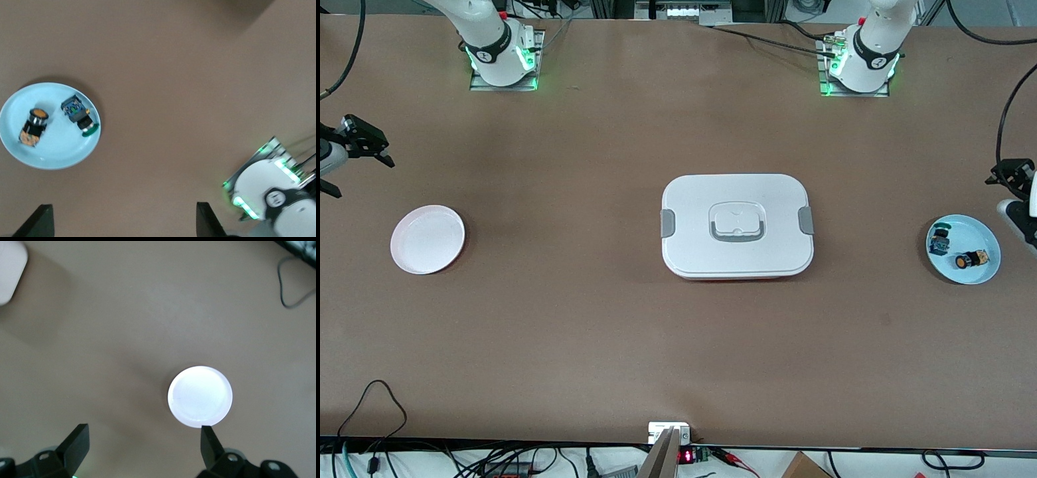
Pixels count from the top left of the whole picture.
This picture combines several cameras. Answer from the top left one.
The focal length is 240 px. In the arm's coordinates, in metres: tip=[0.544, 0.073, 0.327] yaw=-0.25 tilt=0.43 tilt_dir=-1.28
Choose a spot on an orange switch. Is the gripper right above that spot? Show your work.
Orange switch: at (34, 128)
Where the gripper would land: (94, 73)
Gap right in the picture ~ -0.121 m
Gap up in the picture ~ -0.085 m
Picture right, in the arm's axes = (cos(yaw), sin(yaw)) = (cos(-0.25), sin(-0.25)) = (0.969, -0.247)
Picture up, in the arm's axes = (-sin(yaw), cos(yaw)) = (0.247, 0.969)
Move = gap right * picture right + gap up * picture up = -0.121 * (0.969, -0.247) + (-0.085) * (0.247, 0.969) = (-0.138, -0.052) m
Goal = tip + move = (0.544, 0.073) + (-0.138, -0.052) = (0.406, 0.021) m
Length of the move = sqrt((-0.138)**2 + (-0.052)**2) = 0.147 m
Lined up (within 0.02 m)? 0.147 >= 0.02, so no
